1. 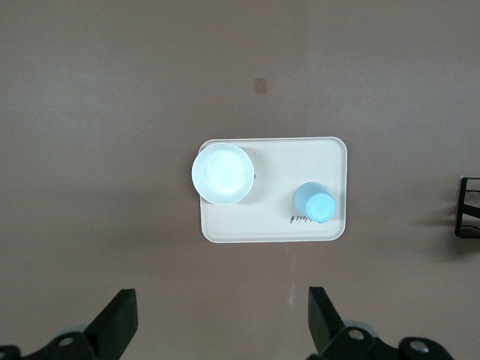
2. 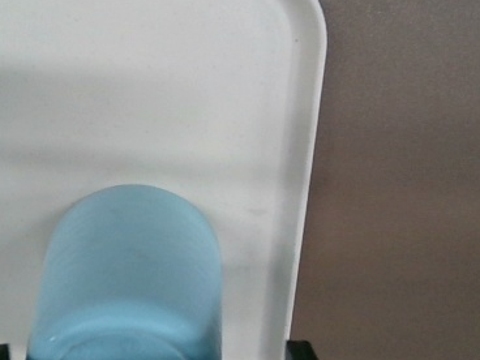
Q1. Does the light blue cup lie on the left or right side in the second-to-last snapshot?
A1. right

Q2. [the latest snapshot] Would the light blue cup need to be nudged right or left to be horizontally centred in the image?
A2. right

